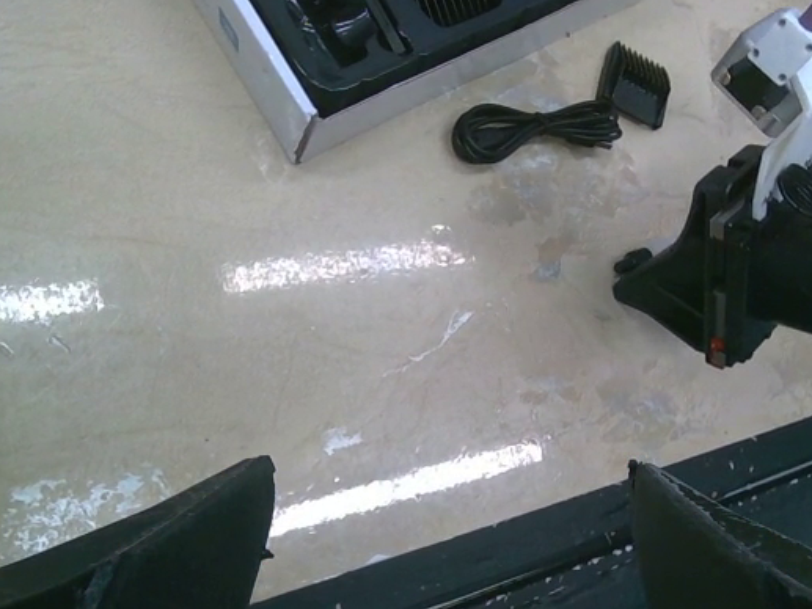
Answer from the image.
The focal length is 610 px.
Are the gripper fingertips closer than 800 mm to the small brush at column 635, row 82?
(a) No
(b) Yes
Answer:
b
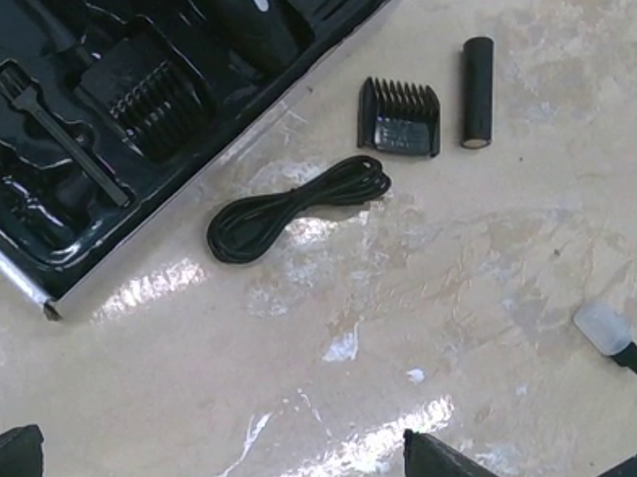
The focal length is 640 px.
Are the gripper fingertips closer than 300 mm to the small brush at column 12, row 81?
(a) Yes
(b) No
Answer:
a
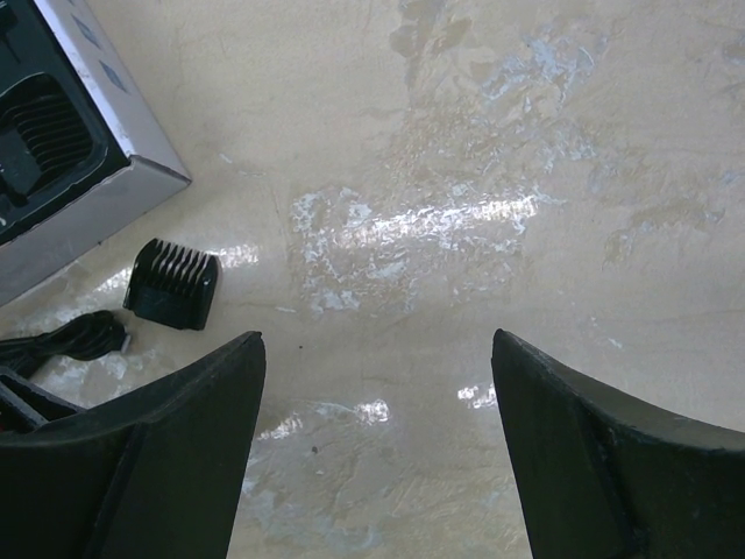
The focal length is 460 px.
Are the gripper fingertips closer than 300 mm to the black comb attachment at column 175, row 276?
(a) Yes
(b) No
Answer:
a
